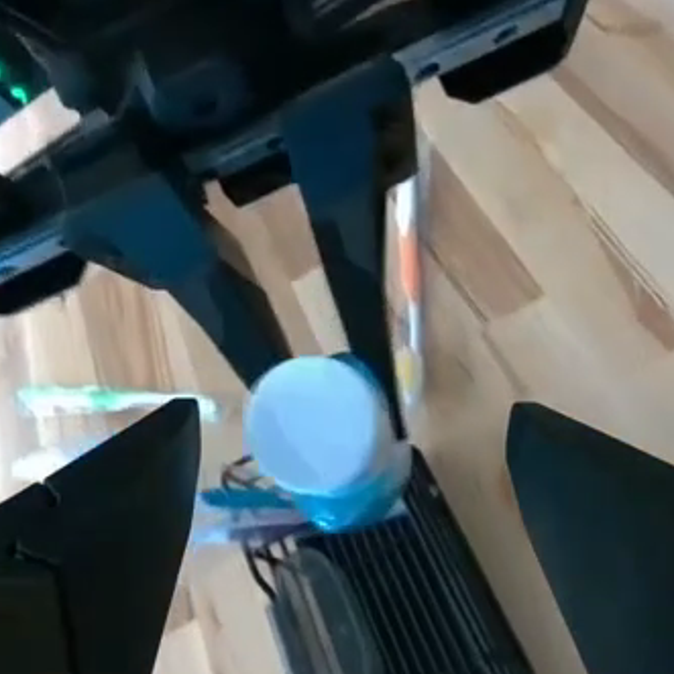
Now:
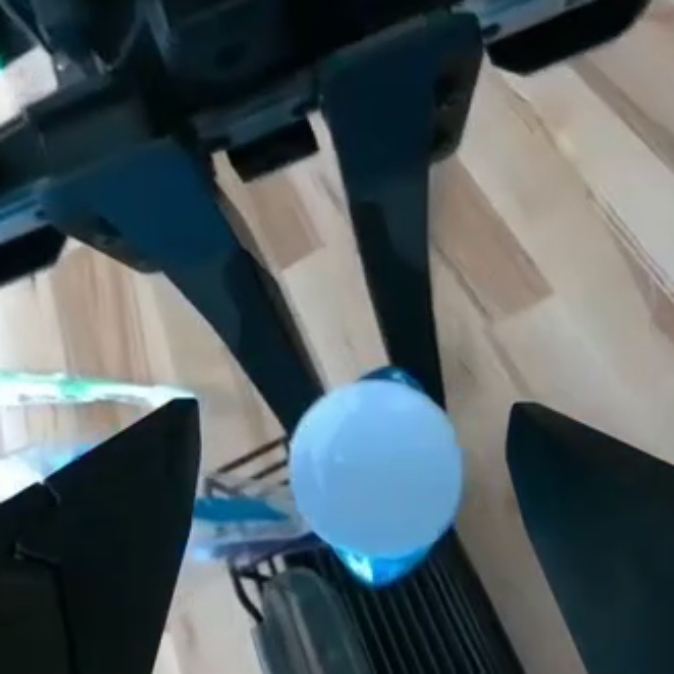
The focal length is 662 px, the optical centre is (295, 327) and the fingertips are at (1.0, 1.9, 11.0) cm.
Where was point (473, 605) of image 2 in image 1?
[471, 581]
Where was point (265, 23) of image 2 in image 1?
[229, 80]
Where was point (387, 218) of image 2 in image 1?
[342, 233]
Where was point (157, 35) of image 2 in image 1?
[145, 94]
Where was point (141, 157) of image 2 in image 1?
[139, 190]
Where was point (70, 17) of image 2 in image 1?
[79, 85]
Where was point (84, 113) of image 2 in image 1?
[95, 157]
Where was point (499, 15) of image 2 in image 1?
[438, 55]
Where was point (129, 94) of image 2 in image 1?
[127, 140]
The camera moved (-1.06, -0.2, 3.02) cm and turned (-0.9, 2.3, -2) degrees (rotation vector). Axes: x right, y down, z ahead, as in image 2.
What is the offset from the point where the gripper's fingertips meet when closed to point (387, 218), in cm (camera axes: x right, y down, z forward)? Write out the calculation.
Match in image 1: (342, 233)
Lens distortion: small
Without the rotation = (342, 233) rotated by (0.9, -2.3, 2) degrees = (319, 224)
Disparity in x = 319 - 387 = -68 px
Pixels from centre = 319 - 295 = 24 px
Depth = (focal length · move right - pixels from centre · move ahead) / disparity = (662 · (-1.06) - 24 · 3.02) / (-68) = (-701.72 - 72.48) / (-68) = -774.2 / (-68) = 11.4 cm
Right of the camera = (x - centre x) · depth / focal length = (387 - 295) · 11.4 / 662 = 1.6 cm
Down from the camera = (y - centre y) · depth / focal length = (218 - 327) · 11.4 / 662 = -1.9 cm
Offset = (right, down, depth) - fingertips = (1.6, -1.9, 11.4) - (1.0, 1.9, 11.0) = (0.6, -3.8, 0.4) cm
Between the fingers? no
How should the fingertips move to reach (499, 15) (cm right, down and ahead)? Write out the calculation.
Match in image 1: (438, 55)
Lens distortion: small
Without the rotation = (438, 55) rotated by (0.9, -2.3, 2) degrees = (421, 50)
Disparity in x = 421 - 499 = -78 px
Pixels from centre = 421 - 295 = 126 px
Depth = (focal length · move right - pixels from centre · move ahead) / disparity = (662 · (-1.06) - 126 · 3.02) / (-78) = (-701.72 - 380.52) / (-78) = -1082.24 / (-78) = 13.9 cm
Right of the camera = (x - centre x) · depth / focal length = (499 - 295) · 13.9 / 662 = 4.3 cm
Down from the camera = (y - centre y) · depth / focal length = (15 - 327) · 13.9 / 662 = -6.6 cm
Offset = (right, down, depth) - fingertips = (4.3, -6.6, 13.9) - (1.0, 1.9, 11.0) = (3.3, -8.5, 2.9) cm
Between the fingers? no
